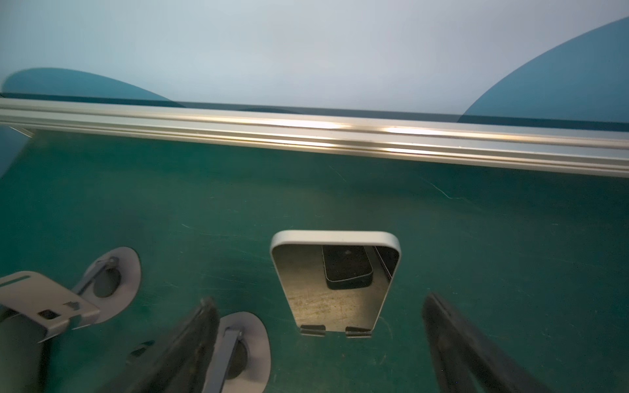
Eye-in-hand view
- What distance is the surface at (561, 333) from the camera at (metres)? Use a full sentence.
- The range from the camera to the surface at (561, 333) is 0.222 metres.
- What's the distance to the phone at pixel (335, 284) from the camera position (metres)? Use a full sentence.
- The phone at pixel (335, 284) has a depth from the camera of 0.142 metres.
- What is the Euclidean distance between the phone at pixel (335, 284) and the surface at (519, 184) (metres)? Use a full sentence.
- A string stretched from the phone at pixel (335, 284) to the surface at (519, 184) would measure 0.298 metres.
- Which would the camera see as farther away: the surface at (565, 231) or the surface at (116, 250)? Use a full sentence.
- Of the surface at (565, 231) and the surface at (116, 250), the one with the larger depth is the surface at (116, 250).
- From this vantage point, how far off is the surface at (519, 184) (metres)? Use a full sentence.
- The depth at the surface at (519, 184) is 0.288 metres.
